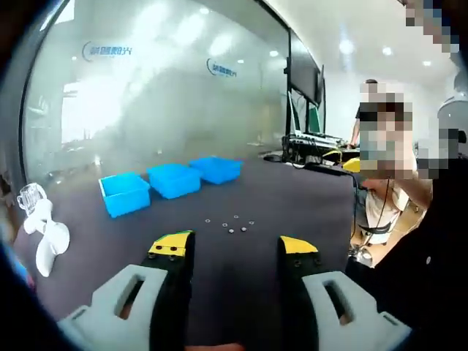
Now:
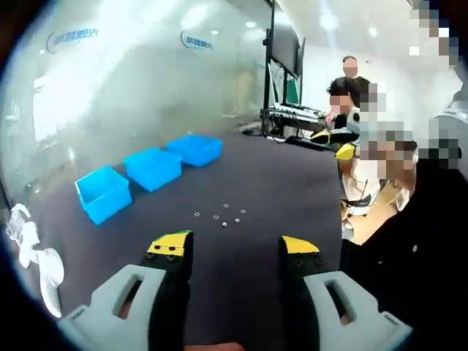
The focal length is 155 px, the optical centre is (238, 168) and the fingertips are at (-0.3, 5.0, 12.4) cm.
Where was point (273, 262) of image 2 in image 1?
[272, 268]
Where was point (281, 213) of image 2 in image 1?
[289, 226]
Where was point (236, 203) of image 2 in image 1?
[247, 215]
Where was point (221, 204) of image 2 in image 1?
[232, 215]
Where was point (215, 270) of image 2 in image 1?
[220, 273]
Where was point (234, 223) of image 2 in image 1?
[240, 231]
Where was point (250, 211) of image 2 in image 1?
[259, 223]
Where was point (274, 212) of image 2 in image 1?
[282, 225]
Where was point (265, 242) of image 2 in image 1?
[269, 249]
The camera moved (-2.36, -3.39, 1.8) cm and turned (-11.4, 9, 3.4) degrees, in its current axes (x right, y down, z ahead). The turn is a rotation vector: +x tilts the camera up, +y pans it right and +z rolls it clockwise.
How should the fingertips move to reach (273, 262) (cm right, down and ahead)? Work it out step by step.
In image 1: (272, 268)
Lens distortion: large, but it has little effect on this depth
Without the rotation = (272, 268) rotated by (11.4, -9, -3.4) degrees = (249, 226)
Shift in y = 226 - 262 = -36 px
Pixels from centre = 226 - 168 = 58 px
Depth = (focal length × move down - pixels from centre × move ahead) / shift = (155 × (-3.39) - 58 × 1.8) / (-36) = (-525.45 - 104.4) / (-36) = -629.85 / (-36) = 17.5 cm
Right of the camera ≈ 4.6 cm
Down from the camera ≈ 12.5 cm
Offset = (right, down, depth) - fingertips = (4.6, 12.5, 17.5) - (-0.3, 5.0, 12.4) = (4.9, 7.5, 5.1) cm
Between the fingers? no
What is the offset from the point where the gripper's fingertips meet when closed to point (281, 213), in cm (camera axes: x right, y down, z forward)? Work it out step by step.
In image 1: (289, 226)
Lens distortion: too large to triangulate
Depth ≈ 27.7 cm
Right of the camera ≈ 8.1 cm
Down from the camera ≈ 8.4 cm
Offset = (right, down, depth) - fingertips = (8.1, 8.4, 27.7) - (-0.3, 5.0, 12.4) = (8.4, 3.4, 15.3) cm
Between the fingers? no
